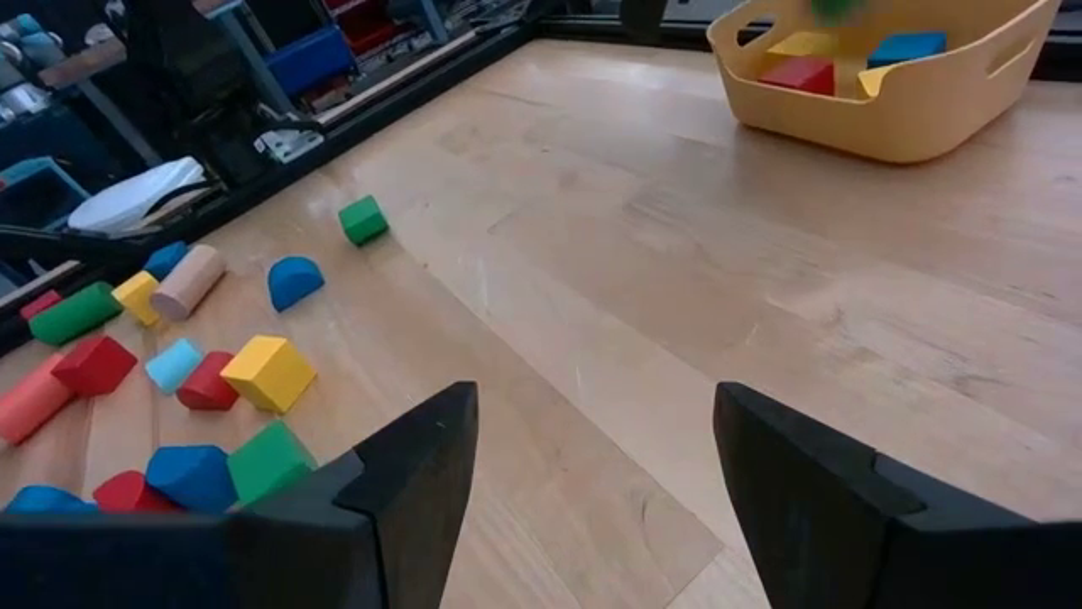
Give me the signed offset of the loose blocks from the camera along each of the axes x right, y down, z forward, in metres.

(-0.205, 0.036, 0.329)

